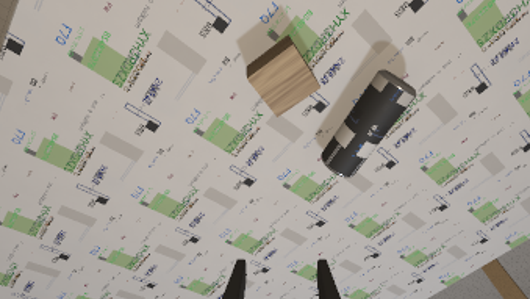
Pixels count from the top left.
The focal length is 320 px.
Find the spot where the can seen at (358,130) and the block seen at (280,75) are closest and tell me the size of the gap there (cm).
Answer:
5.8
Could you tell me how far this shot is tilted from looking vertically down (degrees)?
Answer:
32
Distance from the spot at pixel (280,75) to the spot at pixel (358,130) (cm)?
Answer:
11.5
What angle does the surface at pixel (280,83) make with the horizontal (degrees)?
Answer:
0
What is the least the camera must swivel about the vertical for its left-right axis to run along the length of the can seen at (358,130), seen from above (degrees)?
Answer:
64
